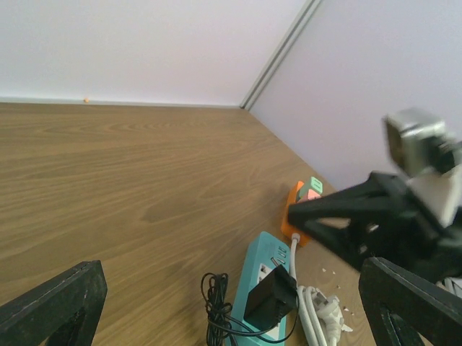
Vertically, in the tool's frame, how far is it from the tool tip's line to the black power adapter?
Answer:
Down by 13.3cm.
Does the black power adapter appear on the left or right relative to the tool tip?
Answer:
Right.
How far should you strafe to line up with the teal power strip?
Answer:
Right by 4.8cm.
Camera-to-teal power strip range?
Answer:
Roughly 36.6cm.
how far forward must the claw go to be level with the black power adapter
Answer:
Roughly 10.6cm.
